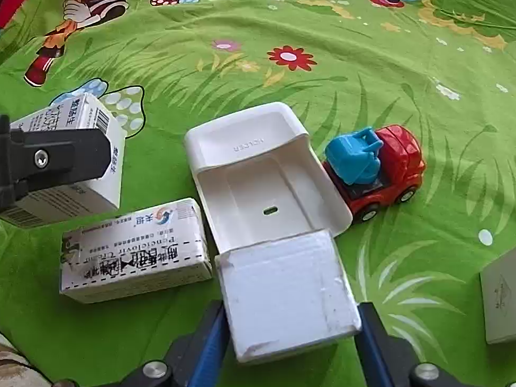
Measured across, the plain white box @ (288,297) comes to 4.4 cm.
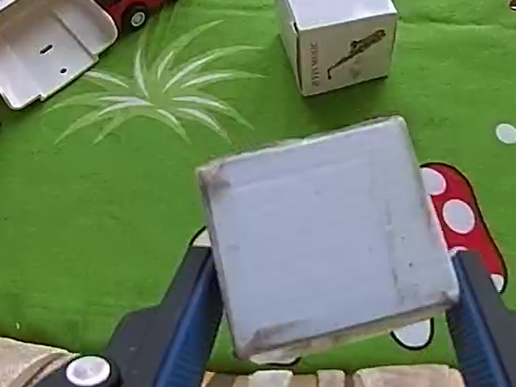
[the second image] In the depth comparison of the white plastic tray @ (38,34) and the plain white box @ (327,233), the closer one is the plain white box.
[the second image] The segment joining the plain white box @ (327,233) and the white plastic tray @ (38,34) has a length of 23.0 cm.
